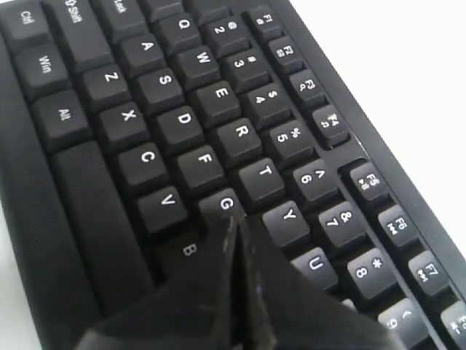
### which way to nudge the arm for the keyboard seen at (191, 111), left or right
left

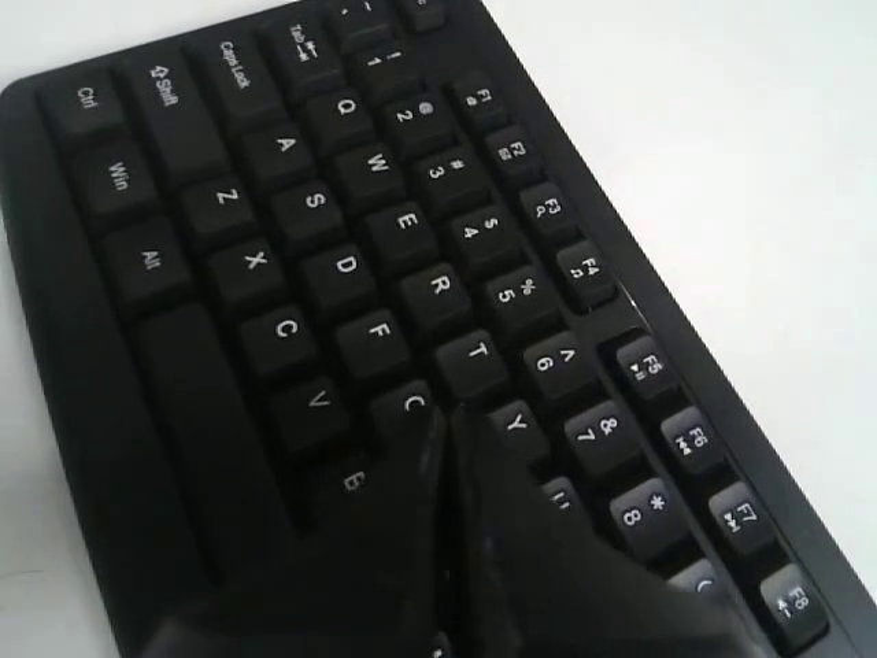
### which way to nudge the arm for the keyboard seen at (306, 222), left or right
left

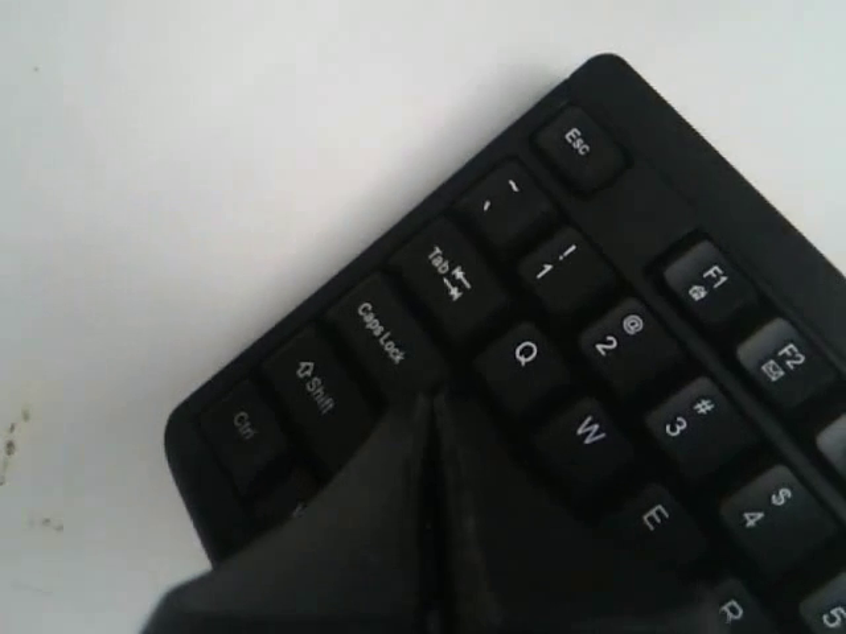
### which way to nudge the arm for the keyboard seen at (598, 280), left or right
right

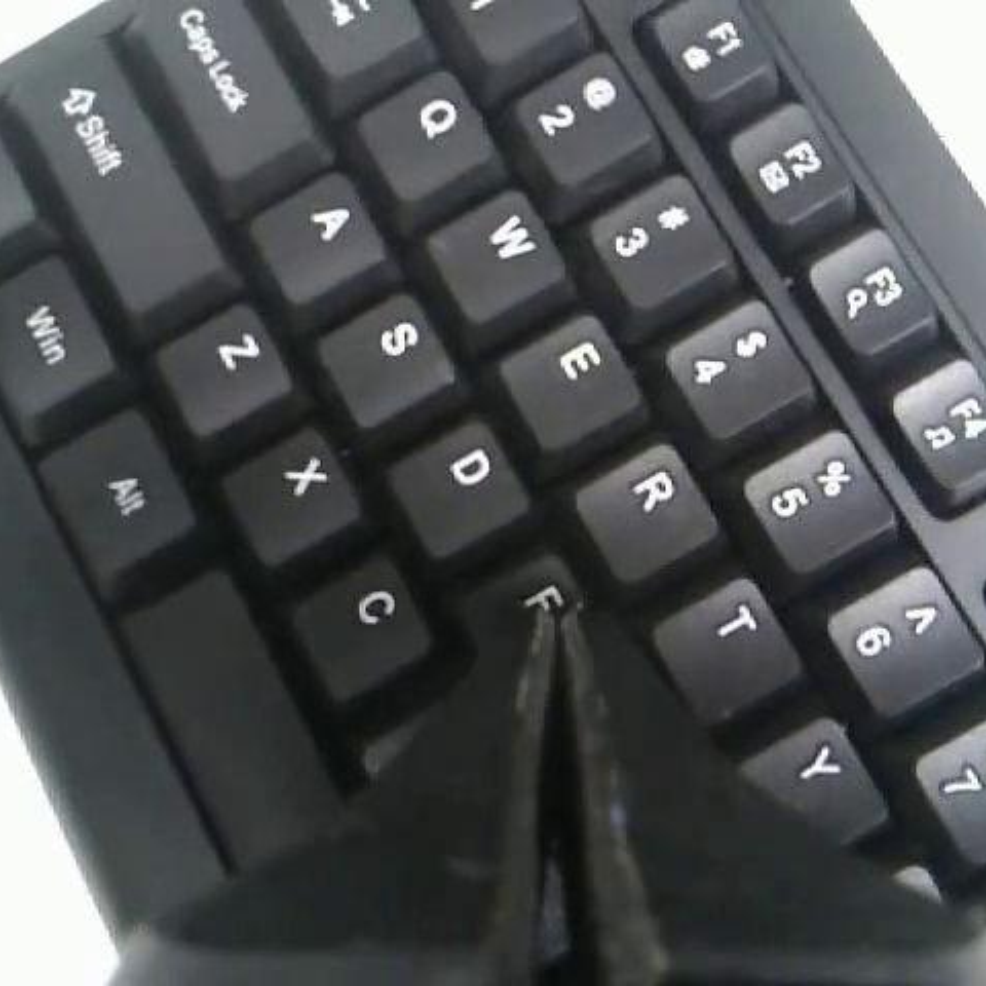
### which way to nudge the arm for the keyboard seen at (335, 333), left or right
left

